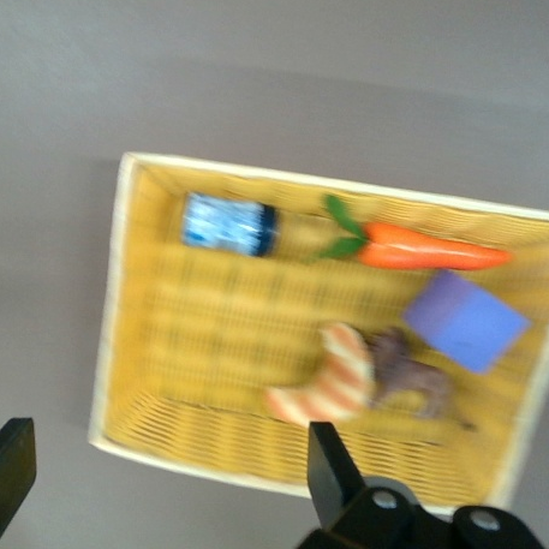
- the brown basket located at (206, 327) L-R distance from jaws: Right 1.2 cm
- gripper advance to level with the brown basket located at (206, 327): 30.0 cm
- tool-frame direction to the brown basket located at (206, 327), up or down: Down
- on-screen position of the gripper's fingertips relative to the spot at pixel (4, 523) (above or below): Above
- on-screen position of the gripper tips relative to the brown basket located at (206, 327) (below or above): Below
